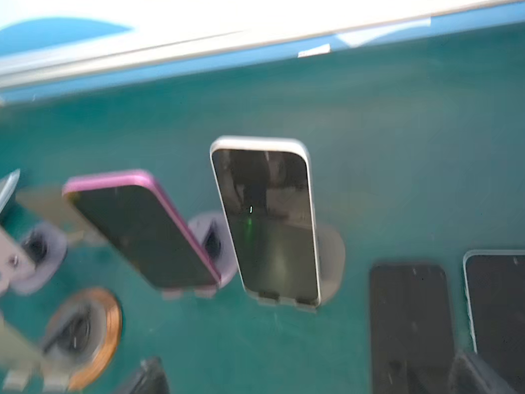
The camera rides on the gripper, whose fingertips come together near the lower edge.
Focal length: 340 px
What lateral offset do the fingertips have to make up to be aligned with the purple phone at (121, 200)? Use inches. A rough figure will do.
5 inches to the left.

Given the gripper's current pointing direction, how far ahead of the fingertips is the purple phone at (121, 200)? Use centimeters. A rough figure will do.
15 centimeters.

